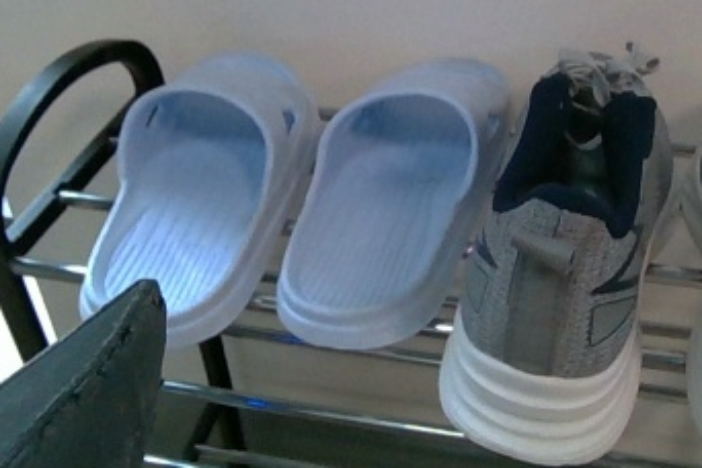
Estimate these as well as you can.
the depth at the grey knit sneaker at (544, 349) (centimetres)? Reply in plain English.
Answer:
Relative to the camera, the grey knit sneaker at (544, 349) sits at a depth of 30.4 cm.
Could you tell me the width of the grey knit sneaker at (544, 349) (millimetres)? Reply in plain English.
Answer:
To grasp the grey knit sneaker at (544, 349), the gripper must open about 62 mm.
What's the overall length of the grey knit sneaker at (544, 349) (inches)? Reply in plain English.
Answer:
In real life, the grey knit sneaker at (544, 349) is about 7.7 in long.
